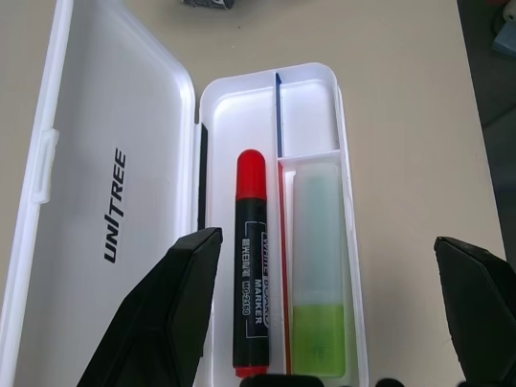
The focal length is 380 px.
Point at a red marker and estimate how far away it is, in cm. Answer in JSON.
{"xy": [253, 298], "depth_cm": 19.0}
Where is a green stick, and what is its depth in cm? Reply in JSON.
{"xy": [318, 288], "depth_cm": 18.8}
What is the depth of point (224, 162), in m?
0.227
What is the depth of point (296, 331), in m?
0.185
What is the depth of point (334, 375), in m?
0.179
